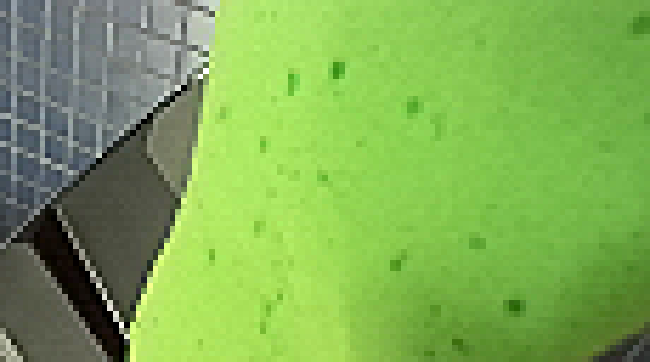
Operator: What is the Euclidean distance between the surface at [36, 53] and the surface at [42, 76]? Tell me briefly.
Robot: Somewhere around 32 millimeters.
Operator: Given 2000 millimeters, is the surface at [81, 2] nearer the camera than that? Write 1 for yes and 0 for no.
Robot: 1
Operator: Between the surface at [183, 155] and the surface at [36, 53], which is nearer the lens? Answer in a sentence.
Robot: The closer one is the surface at [183, 155].
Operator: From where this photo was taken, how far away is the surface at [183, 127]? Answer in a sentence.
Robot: The surface at [183, 127] sits about 399 millimeters away.
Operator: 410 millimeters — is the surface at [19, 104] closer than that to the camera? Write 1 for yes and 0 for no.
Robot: 0
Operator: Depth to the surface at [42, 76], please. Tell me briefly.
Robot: Roughly 713 millimeters.
